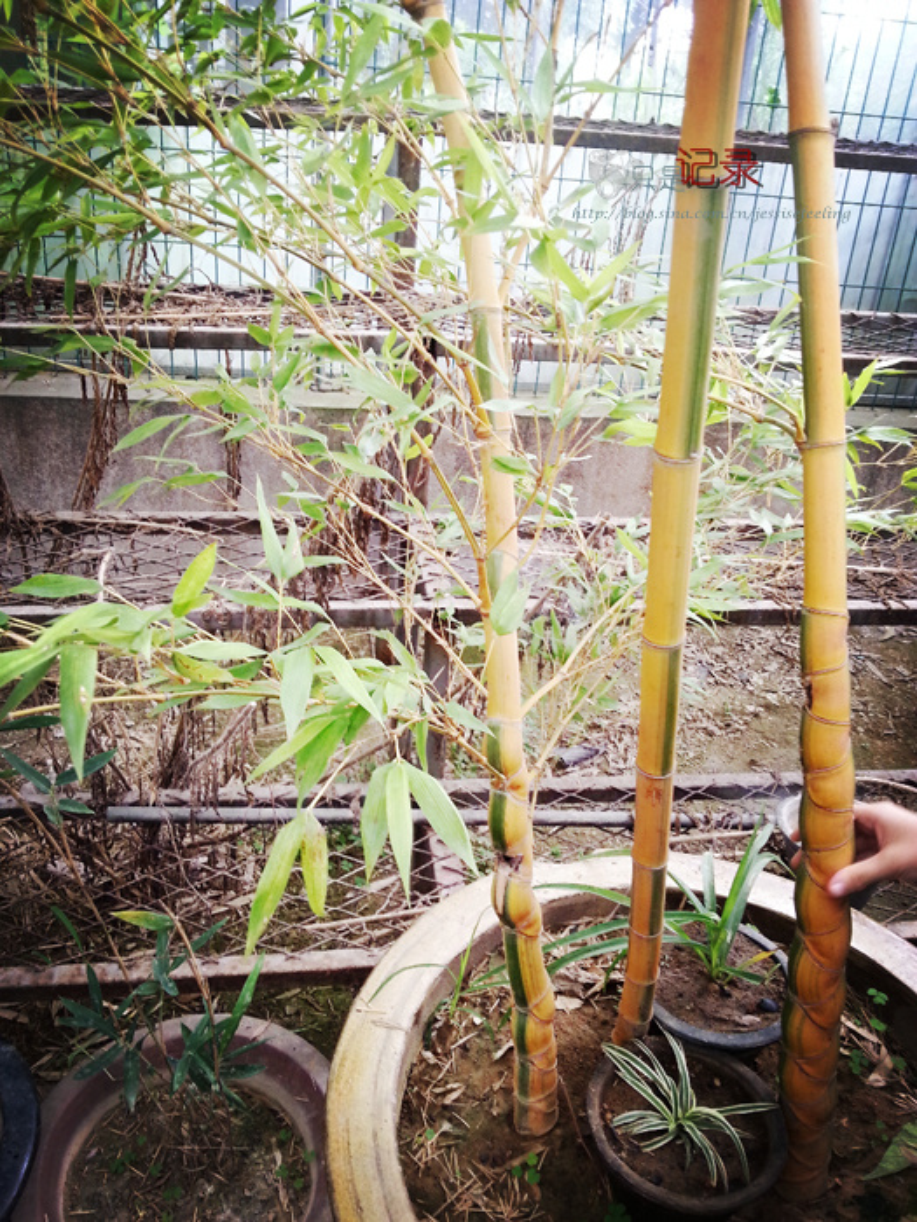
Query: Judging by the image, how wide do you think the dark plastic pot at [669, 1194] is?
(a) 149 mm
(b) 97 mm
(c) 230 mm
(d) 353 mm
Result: (a)
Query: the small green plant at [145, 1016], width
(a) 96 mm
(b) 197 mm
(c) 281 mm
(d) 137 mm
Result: (b)
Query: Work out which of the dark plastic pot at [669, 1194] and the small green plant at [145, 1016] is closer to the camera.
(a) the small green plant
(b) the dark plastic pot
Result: (b)
